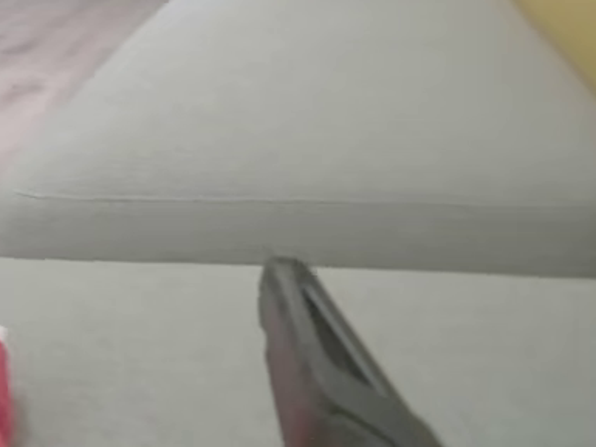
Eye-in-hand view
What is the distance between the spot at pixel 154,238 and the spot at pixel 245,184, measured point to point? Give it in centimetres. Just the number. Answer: 8.7
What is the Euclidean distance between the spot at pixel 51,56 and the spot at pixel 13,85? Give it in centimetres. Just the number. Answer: 33.3
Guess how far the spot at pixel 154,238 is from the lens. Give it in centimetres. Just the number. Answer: 62.4
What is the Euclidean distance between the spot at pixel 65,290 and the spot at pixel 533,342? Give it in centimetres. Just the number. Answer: 22.9
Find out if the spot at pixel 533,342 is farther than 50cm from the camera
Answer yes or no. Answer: no
